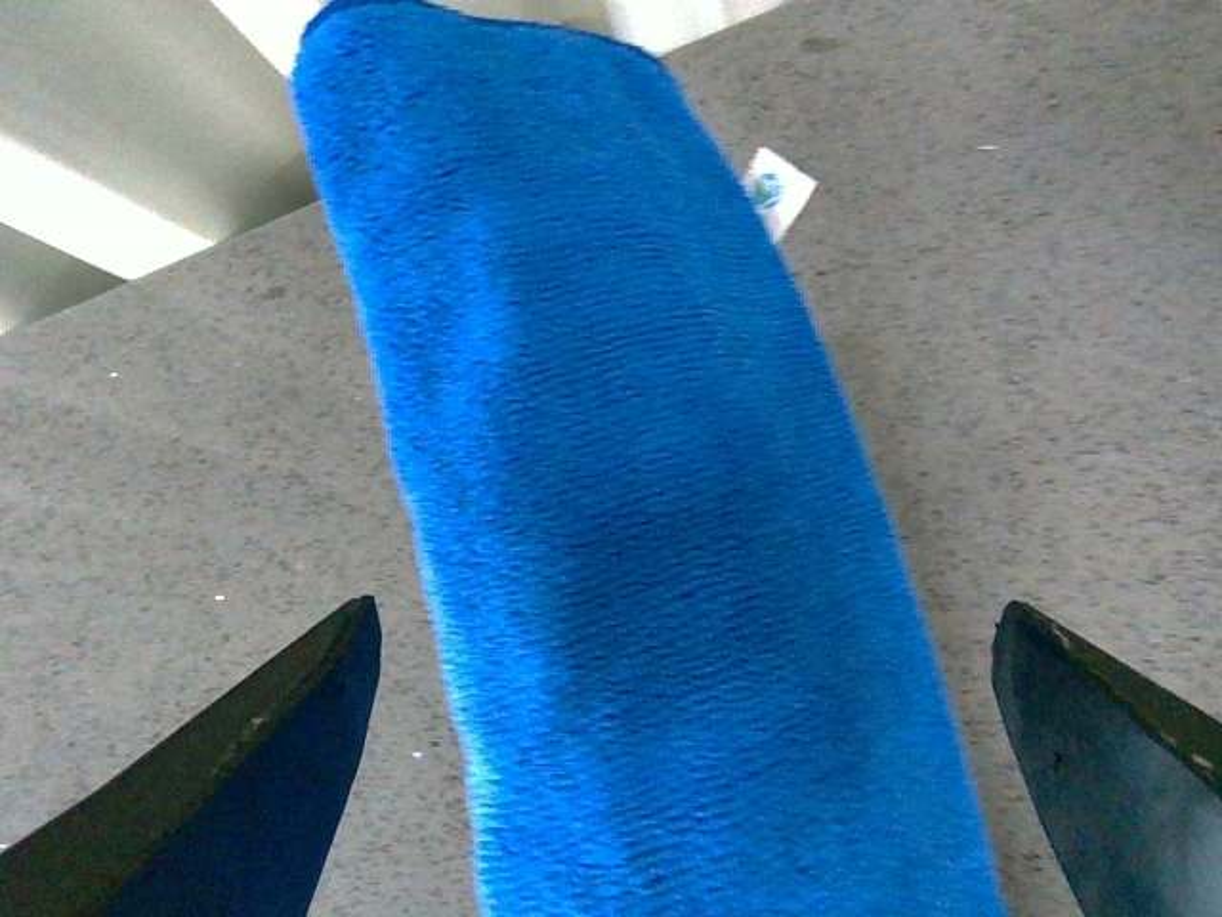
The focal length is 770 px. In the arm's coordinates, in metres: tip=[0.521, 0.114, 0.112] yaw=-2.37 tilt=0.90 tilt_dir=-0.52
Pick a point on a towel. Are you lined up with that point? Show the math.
Towel: pixel (631, 514)
Where the gripper would land if it went straight down: (724, 655)
Gap right in the image ≈ -0.015 m
Gap up in the image ≈ 0.025 m
Image right, in the arm's axes = (cos(yaw), sin(yaw)) = (cos(-2.37), sin(-2.37)) = (-0.717, -0.697)
Image up, in the arm's axes = (-sin(yaw), cos(yaw)) = (0.697, -0.717)
Move = gap right × image right + gap up × image up = -0.015 × (-0.717, -0.697) + 0.025 × (0.697, -0.717) = (0.028, -0.007) m
Goal = tip + move = (0.521, 0.114) + (0.028, -0.007) = (0.549, 0.107) m
Length of the move = √(0.028² + (-0.007)²) = 0.029 m
Lined up (within 0.02 m)? 0.029 ≥ 0.02, so no
